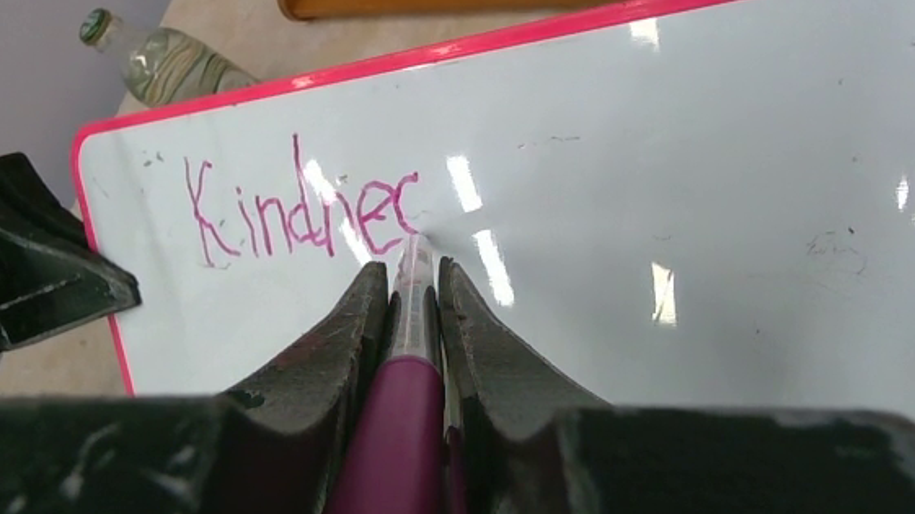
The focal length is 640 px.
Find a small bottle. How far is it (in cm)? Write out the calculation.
Pixel: (167, 67)
Edge pixels: (138, 99), (182, 32)
Span in the image = √((182 − 138)² + (99 − 32)²) = 80 px
True span ≈ 5.9 cm
Depth = focal length × true span ÷ span in the image = 640 × 5.9 ÷ 80 = 47.2 cm
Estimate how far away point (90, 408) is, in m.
0.03
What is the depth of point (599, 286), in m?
0.18
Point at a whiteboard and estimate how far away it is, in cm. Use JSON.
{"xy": [692, 186], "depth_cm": 16.6}
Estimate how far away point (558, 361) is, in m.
0.20
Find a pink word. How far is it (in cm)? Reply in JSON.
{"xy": [377, 199], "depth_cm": 22.7}
